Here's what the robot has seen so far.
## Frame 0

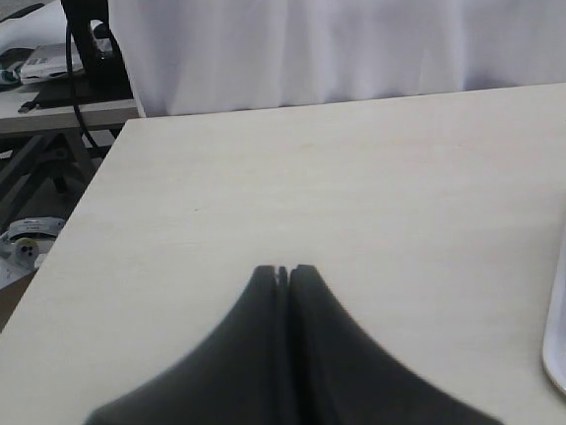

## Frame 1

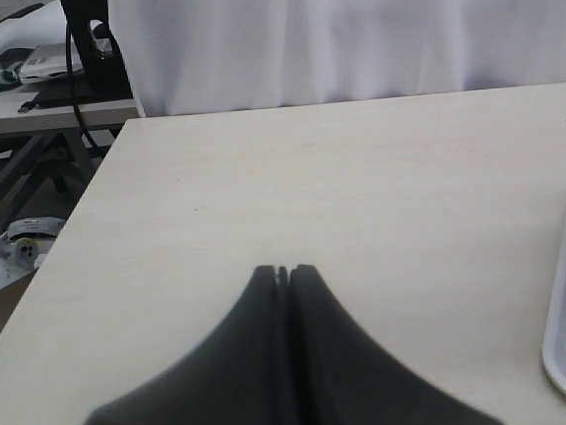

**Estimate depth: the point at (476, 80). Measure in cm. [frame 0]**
61.3 centimeters

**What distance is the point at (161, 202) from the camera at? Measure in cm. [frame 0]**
45.5 centimeters

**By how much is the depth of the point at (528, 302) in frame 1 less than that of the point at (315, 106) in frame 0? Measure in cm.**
27.8 centimeters

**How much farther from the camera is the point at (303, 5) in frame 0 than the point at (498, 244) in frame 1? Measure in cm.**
13.2 centimeters

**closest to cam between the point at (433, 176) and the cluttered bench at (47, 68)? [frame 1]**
The point at (433, 176)

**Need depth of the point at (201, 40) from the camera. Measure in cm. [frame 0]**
51.1 centimeters

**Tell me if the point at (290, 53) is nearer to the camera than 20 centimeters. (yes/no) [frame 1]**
No

